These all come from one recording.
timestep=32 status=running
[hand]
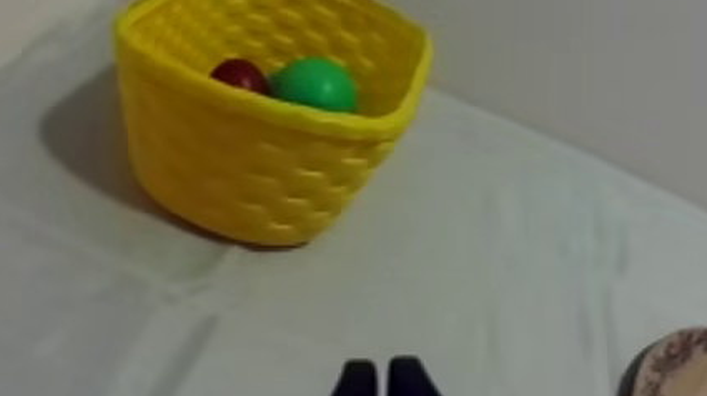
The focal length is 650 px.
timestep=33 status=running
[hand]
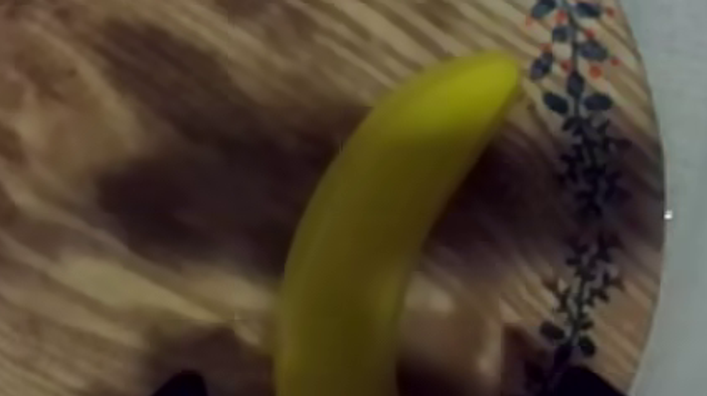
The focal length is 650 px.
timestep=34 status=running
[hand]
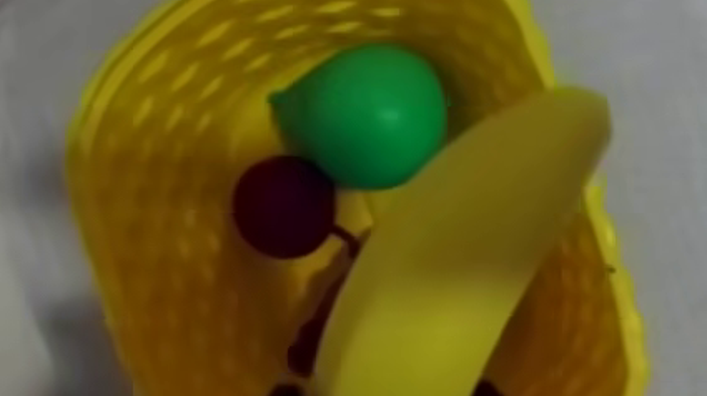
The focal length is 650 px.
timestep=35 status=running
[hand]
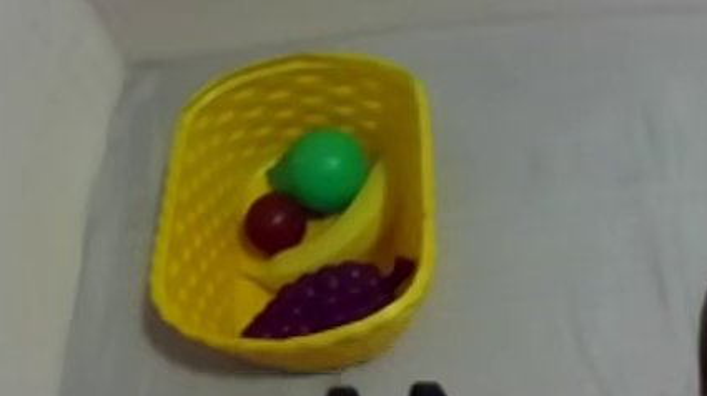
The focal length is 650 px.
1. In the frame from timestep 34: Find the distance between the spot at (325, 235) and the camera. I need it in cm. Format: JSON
{"value_cm": 30.9}
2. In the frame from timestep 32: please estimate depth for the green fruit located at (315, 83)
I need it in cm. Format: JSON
{"value_cm": 45.4}
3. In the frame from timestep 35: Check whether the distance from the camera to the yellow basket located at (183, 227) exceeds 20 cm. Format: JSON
{"value": true}
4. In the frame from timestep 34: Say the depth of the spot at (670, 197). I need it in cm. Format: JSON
{"value_cm": 30.5}
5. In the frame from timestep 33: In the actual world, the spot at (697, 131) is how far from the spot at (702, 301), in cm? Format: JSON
{"value_cm": 5.8}
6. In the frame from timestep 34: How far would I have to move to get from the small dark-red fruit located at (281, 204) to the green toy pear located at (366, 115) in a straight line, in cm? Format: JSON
{"value_cm": 6.0}
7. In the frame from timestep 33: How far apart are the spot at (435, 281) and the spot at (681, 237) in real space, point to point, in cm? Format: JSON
{"value_cm": 8.4}
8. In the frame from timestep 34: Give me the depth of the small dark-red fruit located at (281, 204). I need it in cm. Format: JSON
{"value_cm": 30.1}
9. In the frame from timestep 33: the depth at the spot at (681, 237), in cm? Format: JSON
{"value_cm": 19.0}
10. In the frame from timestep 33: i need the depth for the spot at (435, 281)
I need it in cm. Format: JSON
{"value_cm": 18.4}
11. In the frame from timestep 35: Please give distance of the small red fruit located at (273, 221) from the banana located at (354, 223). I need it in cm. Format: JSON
{"value_cm": 6.5}
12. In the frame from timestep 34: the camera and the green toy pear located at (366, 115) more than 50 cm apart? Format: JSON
{"value": false}
